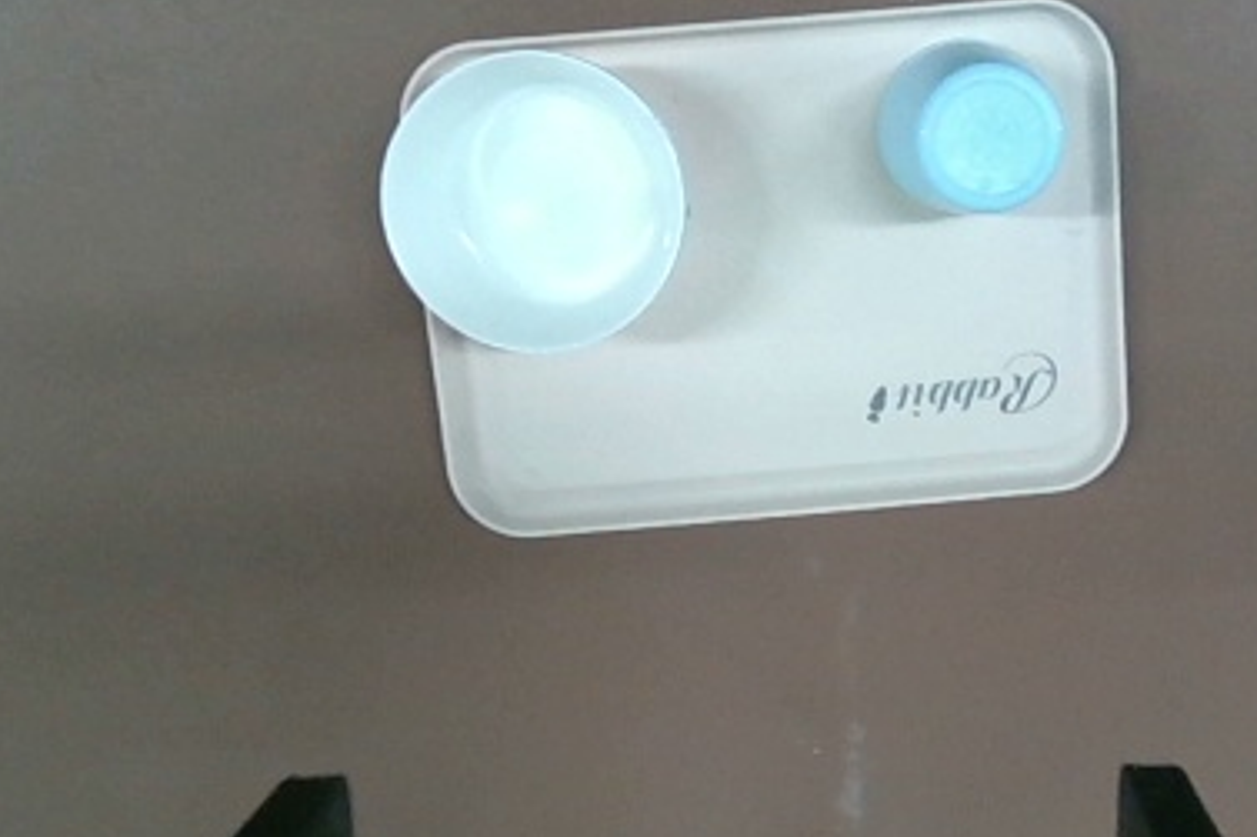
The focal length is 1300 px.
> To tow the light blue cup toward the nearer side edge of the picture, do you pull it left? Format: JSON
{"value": "no"}
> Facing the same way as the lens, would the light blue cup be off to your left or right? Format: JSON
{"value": "right"}
